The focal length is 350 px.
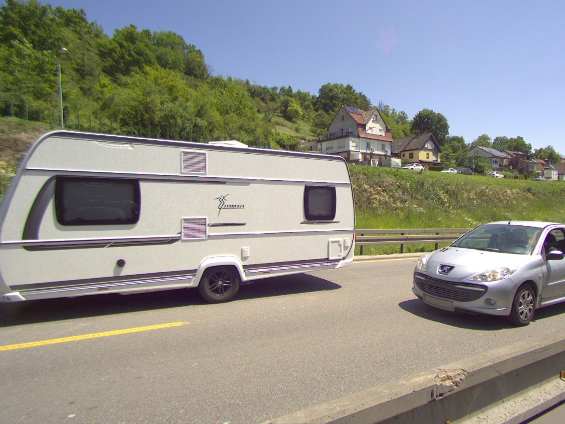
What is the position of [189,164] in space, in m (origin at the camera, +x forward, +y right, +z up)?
(5.52, -1.44, 0.71)

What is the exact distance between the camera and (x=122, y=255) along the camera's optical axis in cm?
513

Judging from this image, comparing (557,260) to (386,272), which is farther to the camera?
(386,272)

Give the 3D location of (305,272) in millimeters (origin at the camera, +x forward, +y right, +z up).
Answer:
(6558, 443, -1092)

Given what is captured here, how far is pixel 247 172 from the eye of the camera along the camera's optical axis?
5980mm

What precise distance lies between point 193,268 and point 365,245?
3488 millimetres

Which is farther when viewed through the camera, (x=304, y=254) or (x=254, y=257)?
(x=304, y=254)

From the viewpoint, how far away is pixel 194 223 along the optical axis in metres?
5.61

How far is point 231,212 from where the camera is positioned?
19.3 feet

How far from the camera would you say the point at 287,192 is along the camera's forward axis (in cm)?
631

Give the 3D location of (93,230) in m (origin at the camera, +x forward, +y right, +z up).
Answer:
(4.95, -2.58, -0.24)

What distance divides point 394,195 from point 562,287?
2480 cm

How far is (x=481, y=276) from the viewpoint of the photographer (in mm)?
5321

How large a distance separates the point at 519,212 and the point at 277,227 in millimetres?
43427

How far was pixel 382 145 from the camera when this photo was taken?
69.6 meters

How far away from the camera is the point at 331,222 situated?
6761 millimetres

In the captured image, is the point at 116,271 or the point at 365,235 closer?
the point at 116,271

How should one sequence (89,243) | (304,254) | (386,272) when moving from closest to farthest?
(89,243), (304,254), (386,272)

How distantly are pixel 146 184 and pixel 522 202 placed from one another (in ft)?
175

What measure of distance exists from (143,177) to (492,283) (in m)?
5.55

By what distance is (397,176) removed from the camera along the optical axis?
3415 centimetres

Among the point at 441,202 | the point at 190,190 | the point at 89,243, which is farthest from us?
the point at 441,202

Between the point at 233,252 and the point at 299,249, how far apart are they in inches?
49.9
